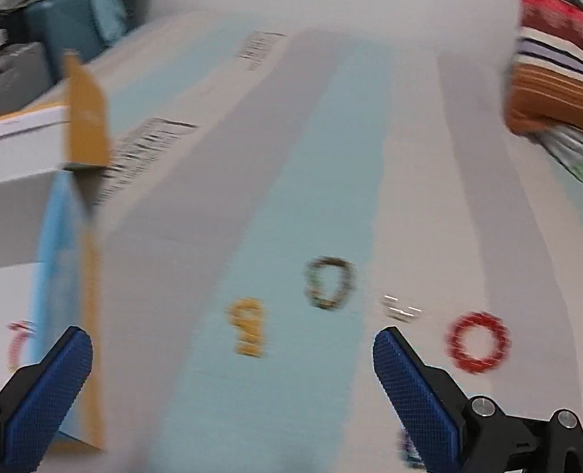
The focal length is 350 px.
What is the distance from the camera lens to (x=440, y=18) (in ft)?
3.043

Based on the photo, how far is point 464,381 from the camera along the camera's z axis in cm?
29.5

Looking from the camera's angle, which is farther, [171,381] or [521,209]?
[521,209]

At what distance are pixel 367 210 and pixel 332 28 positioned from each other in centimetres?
89.3

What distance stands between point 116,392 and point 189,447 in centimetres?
8.3

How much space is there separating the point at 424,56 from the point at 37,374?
3.880ft

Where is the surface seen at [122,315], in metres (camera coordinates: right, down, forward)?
(-0.165, 0.079, 0.310)

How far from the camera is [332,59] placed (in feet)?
2.885

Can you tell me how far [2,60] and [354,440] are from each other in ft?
3.589

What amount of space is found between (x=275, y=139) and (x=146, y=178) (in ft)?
0.738

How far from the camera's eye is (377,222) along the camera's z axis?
1.461 feet

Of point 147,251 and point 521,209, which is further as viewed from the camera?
point 521,209

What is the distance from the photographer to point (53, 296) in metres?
0.200

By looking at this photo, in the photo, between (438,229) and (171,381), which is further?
(438,229)

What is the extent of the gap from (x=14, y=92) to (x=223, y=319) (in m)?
0.900

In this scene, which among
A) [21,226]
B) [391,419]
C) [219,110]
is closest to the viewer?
[391,419]

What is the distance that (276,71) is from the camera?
2.634ft

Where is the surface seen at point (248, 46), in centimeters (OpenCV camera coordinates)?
(-10.8, -54.9, 90.1)

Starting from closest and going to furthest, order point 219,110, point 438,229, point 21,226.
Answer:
point 21,226 < point 438,229 < point 219,110

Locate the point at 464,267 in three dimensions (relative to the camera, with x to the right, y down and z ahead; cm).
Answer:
(21.9, 3.8, 40.0)

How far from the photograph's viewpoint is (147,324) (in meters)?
0.307

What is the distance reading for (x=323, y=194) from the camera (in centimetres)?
47.6

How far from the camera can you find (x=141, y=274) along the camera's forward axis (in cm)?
34.6
